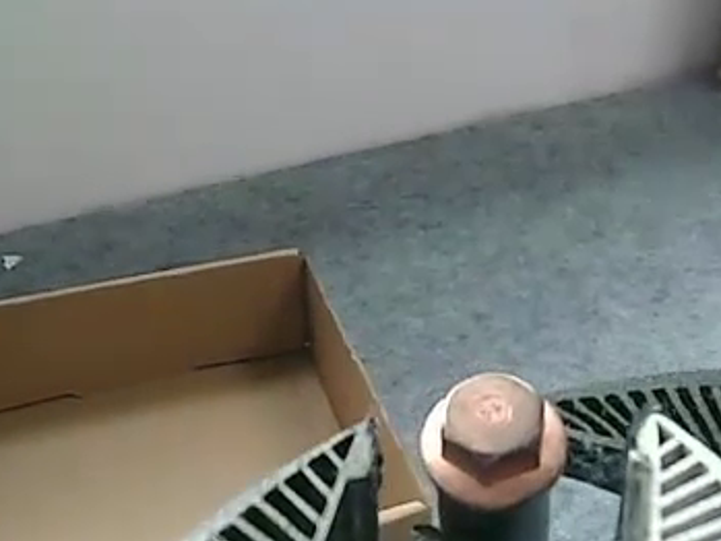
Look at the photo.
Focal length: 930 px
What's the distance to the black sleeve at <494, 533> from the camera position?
0.135m

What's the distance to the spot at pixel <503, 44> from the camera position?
0.601m

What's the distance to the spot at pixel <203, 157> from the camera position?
0.541m

